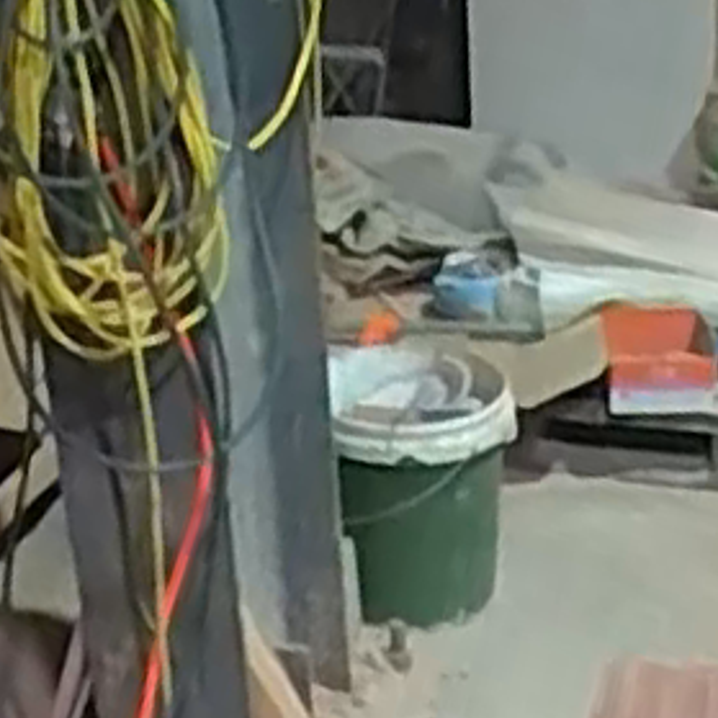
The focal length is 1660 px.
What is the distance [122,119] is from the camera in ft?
5.372

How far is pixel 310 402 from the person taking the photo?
2303 millimetres

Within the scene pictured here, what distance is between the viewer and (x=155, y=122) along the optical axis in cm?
164.8

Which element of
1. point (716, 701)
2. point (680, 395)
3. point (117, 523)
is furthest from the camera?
point (680, 395)

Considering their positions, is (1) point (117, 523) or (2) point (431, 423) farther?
(2) point (431, 423)

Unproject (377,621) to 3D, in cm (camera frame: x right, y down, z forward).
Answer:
(2.7, 40.0, 251.7)

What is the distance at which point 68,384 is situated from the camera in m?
1.746

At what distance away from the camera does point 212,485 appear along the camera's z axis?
67.44 inches

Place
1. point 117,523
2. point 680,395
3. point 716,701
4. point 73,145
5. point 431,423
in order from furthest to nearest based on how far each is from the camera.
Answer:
point 680,395
point 431,423
point 117,523
point 73,145
point 716,701

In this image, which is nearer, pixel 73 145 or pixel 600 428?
pixel 73 145

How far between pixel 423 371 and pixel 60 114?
1.145 meters

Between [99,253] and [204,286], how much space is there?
0.119 m

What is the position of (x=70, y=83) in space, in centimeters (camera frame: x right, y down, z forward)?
(-26.9, -25.7, 154.5)

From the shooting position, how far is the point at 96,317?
165.2 cm

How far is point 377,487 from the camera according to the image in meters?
2.426

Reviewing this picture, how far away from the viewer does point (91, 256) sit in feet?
5.272

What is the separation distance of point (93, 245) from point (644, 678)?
0.744 meters

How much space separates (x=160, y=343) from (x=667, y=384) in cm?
150.1

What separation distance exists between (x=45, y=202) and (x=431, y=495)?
39.74 inches

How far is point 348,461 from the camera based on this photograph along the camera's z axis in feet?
7.886

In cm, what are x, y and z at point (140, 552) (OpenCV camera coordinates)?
(-24.0, 21.2, 181.5)

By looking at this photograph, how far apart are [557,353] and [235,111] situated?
51.14 inches

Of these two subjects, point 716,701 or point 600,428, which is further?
point 600,428
